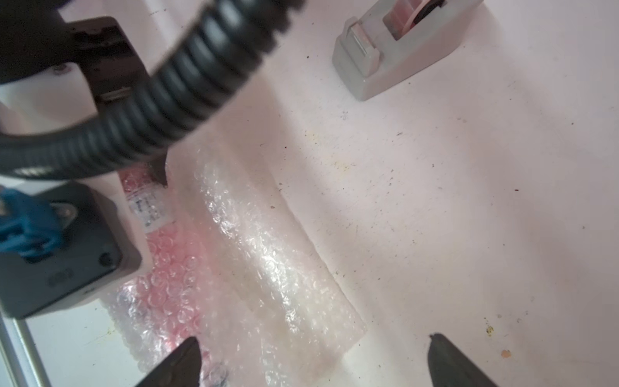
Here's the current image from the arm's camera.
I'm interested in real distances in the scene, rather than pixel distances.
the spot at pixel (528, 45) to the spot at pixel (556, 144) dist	93mm
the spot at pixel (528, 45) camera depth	244mm
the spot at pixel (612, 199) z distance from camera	216mm
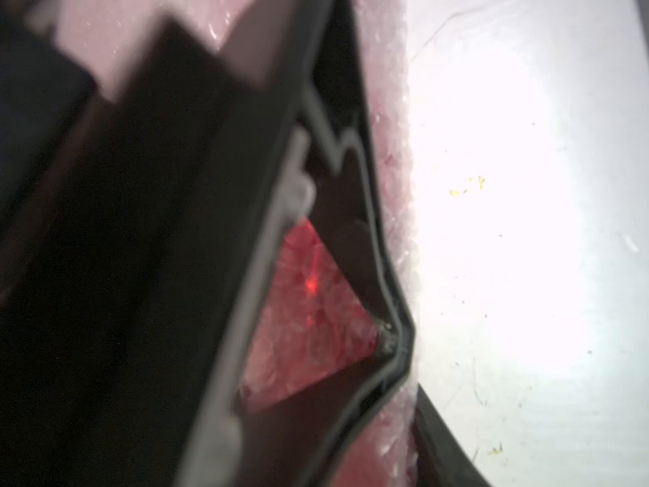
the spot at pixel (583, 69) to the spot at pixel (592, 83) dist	6mm
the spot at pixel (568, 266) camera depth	101mm
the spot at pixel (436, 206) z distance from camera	112mm
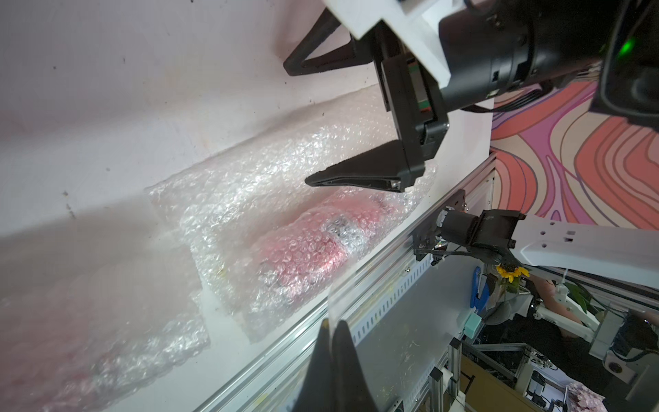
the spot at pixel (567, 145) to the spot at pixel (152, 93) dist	750mm
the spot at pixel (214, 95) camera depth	183mm
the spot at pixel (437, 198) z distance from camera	469mm
